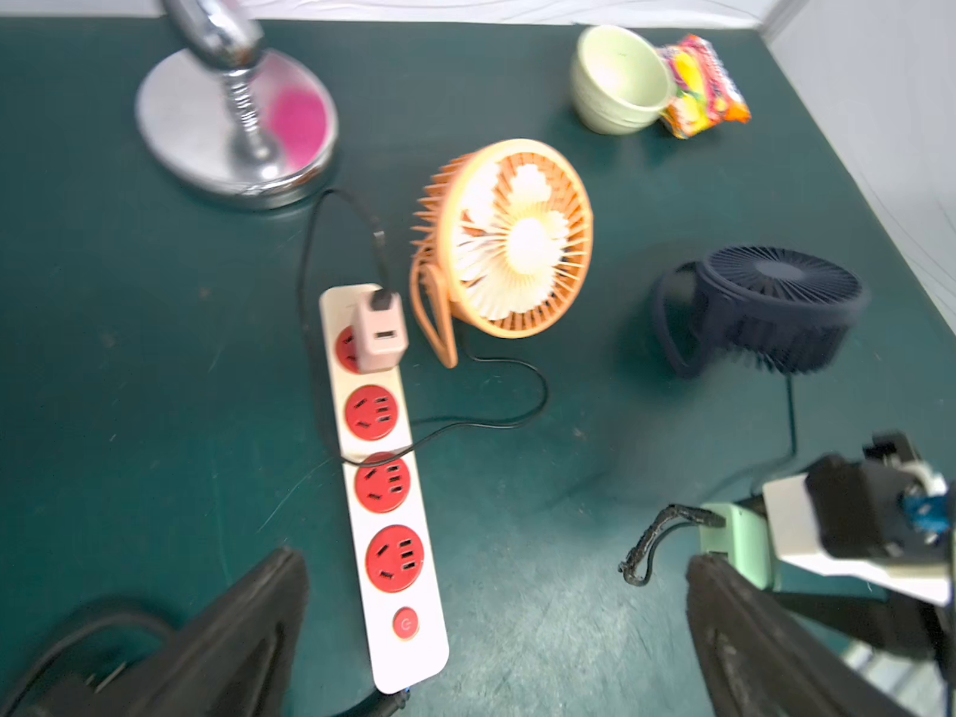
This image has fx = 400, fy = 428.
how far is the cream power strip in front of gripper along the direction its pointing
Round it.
8 centimetres.
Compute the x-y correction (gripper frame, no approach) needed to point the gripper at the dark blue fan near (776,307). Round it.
Right: 22 centimetres and down: 3 centimetres.
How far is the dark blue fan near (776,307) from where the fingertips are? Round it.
32 centimetres.
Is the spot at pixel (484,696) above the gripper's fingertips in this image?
No.
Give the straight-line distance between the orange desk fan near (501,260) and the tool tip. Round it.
21 centimetres.
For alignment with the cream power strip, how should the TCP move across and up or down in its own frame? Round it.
Left: 5 centimetres and down: 16 centimetres.
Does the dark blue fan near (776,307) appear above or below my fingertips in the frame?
Above.
